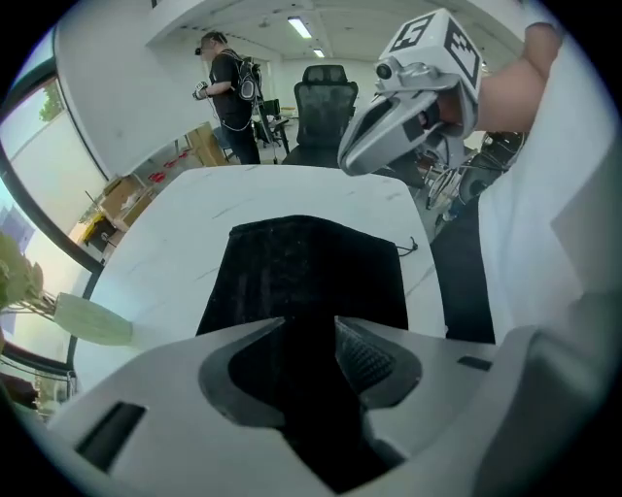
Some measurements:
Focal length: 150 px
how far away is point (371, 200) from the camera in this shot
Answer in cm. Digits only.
27.0
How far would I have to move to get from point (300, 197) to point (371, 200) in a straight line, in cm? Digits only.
13.9
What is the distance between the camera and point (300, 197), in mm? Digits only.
275
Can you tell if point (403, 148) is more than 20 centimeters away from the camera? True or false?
False.
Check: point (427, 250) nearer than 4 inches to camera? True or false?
False.
